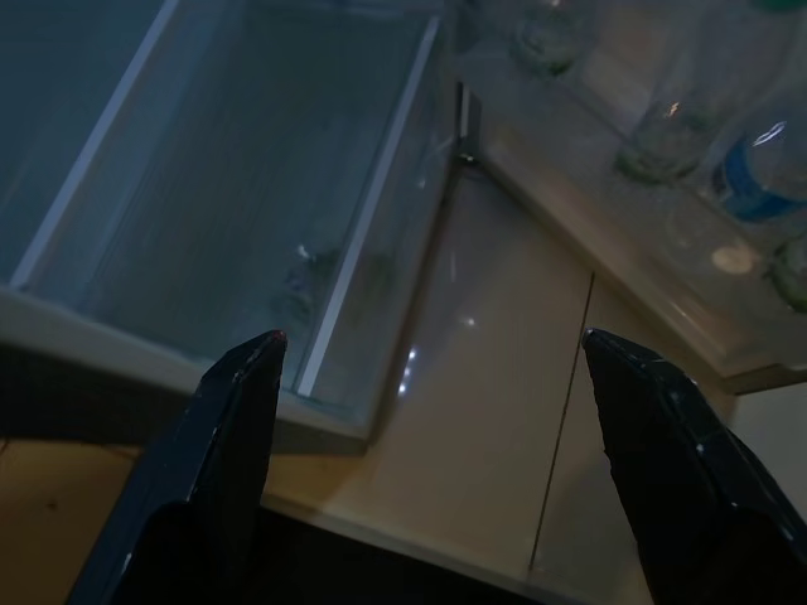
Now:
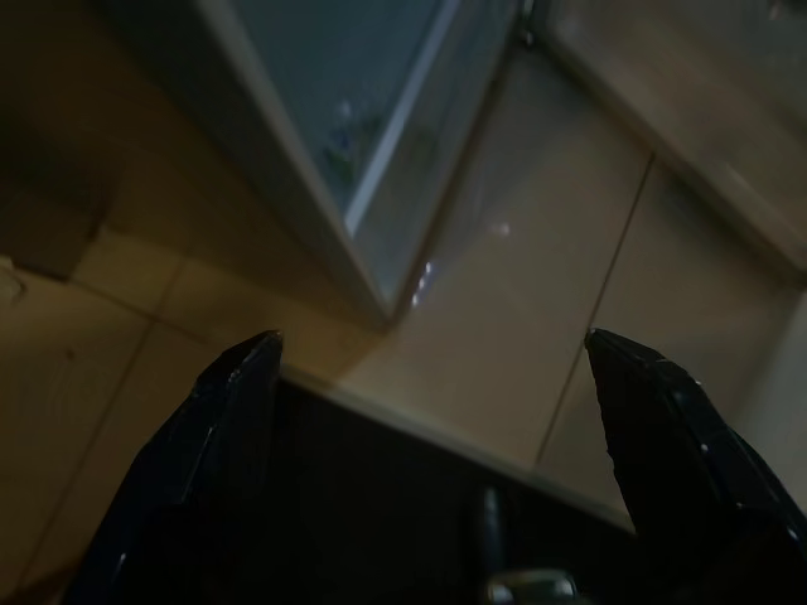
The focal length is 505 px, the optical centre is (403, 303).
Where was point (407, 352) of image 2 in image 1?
[389, 469]
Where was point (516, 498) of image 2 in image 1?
out of view
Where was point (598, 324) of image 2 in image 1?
[570, 420]
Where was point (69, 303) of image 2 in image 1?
[54, 452]
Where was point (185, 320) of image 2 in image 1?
hidden
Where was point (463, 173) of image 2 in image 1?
[424, 287]
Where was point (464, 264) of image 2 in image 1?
[435, 375]
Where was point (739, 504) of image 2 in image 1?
on the gripper
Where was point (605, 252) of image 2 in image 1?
[568, 348]
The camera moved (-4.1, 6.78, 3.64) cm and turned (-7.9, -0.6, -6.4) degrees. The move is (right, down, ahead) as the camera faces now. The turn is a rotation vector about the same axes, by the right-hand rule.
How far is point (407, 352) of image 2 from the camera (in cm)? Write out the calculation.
Match in image 1: (389, 469)
Lens distortion: small
Corrected for the turn = (389, 469) rotated by (7.9, 0.6, 6.4) degrees = (381, 393)
Parallax in y = 393 - 352 = 41 px
Pixels from centre = 393 - 303 = 90 px
Depth = (focal length × move down - pixels from centre × move ahead) / parallax = (505 × 6.78 - 90 × 3.64) / 41 = (3423.9 - 327.6) / 41 = 3096.3 / 41 = 75.5 cm
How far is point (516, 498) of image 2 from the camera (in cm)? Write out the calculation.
Match in image 1: out of view, so can't triangulate
Depth ≈ 70.8 cm
